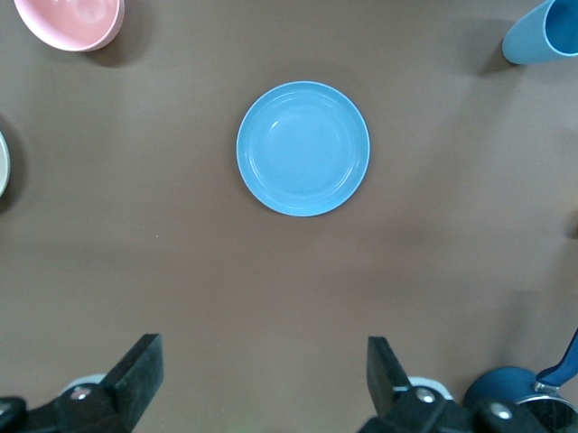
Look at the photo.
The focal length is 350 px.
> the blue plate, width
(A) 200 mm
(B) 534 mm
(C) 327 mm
(A)
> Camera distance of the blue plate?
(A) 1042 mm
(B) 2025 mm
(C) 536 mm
(C)
